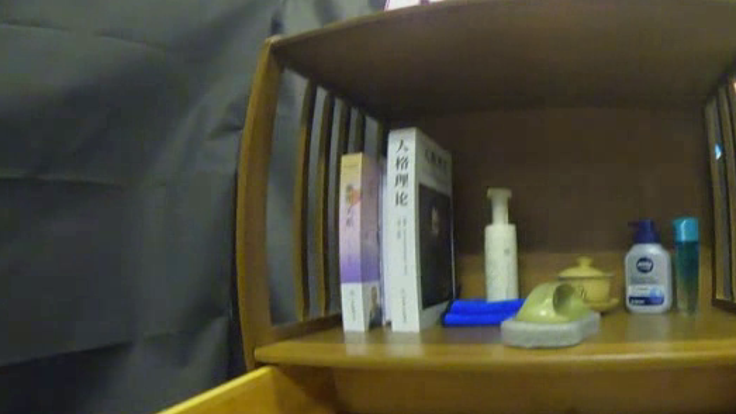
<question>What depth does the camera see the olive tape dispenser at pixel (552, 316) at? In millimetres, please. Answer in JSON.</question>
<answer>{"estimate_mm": 362}</answer>
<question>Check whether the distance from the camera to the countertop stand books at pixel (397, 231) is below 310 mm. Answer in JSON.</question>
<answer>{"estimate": false}</answer>
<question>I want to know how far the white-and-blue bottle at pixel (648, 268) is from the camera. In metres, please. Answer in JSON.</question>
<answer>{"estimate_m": 0.498}</answer>
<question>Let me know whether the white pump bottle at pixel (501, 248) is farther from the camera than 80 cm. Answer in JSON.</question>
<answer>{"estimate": false}</answer>
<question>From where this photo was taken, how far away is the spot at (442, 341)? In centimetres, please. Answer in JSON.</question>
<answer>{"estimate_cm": 42.8}</answer>
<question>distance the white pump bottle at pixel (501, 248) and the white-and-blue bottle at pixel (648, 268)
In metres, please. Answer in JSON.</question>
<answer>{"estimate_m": 0.195}</answer>
